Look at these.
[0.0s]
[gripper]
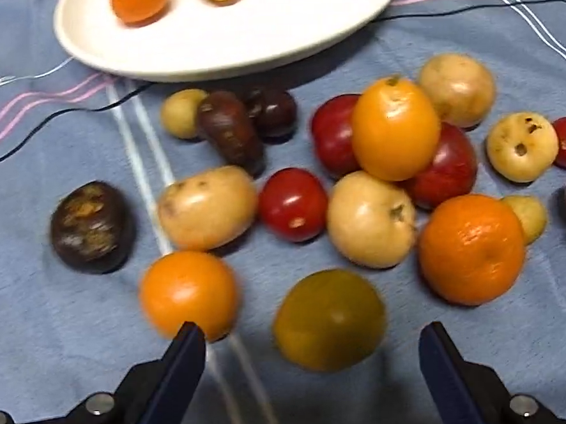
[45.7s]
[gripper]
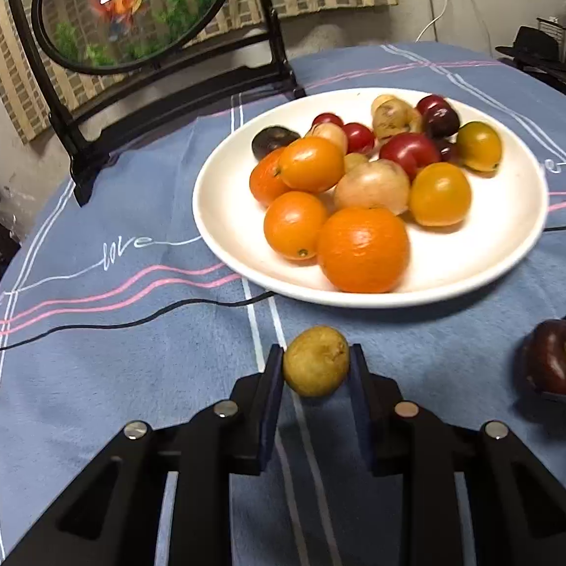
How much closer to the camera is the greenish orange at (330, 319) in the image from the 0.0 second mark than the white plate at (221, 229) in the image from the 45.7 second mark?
0.048 m
